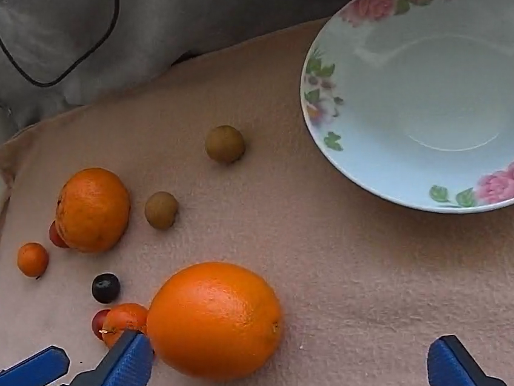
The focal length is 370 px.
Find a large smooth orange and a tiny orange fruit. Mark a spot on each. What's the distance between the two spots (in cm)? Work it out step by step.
Large smooth orange: pixel (214, 323), depth ≈ 16.9 cm
Tiny orange fruit: pixel (33, 255), depth ≈ 31.9 cm
Offset across the image ≈ 22.6 cm
Depth offset = 31.9 - 16.9 = 15.0 cm
Distance = √(offset across the image² + depth offset²) = √(22.6² + 15.0²) = 27.1 cm
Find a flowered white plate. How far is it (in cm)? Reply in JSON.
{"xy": [450, 93], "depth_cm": 20.0}
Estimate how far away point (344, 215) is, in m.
0.21
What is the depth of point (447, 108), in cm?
19.8
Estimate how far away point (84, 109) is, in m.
0.37
